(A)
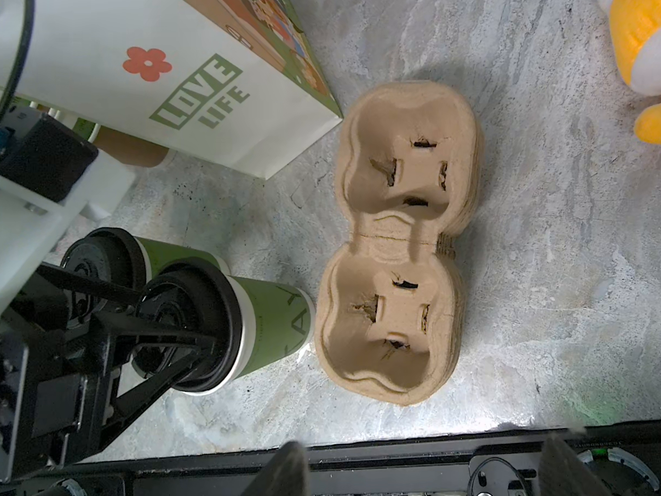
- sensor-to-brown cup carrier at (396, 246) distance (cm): 25.8
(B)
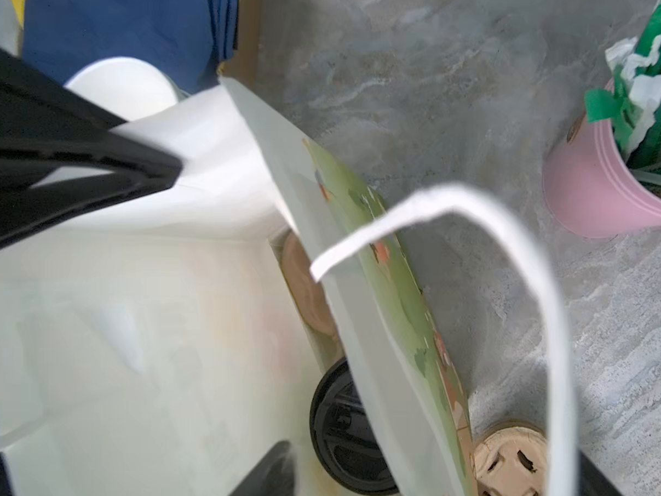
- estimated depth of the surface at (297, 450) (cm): 26.2
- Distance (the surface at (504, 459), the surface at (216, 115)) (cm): 33.5
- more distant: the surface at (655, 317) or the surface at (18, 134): surface at (655, 317)
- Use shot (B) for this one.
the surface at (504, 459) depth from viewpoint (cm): 30.4
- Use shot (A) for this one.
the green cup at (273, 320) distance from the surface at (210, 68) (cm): 18.1
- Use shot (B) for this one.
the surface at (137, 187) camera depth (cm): 16.4
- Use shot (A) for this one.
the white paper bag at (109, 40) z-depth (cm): 25.7
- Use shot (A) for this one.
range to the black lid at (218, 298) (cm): 29.1
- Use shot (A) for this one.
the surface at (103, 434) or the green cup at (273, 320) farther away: green cup at (273, 320)
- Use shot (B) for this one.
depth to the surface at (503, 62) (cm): 35.2
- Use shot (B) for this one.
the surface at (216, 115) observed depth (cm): 14.7
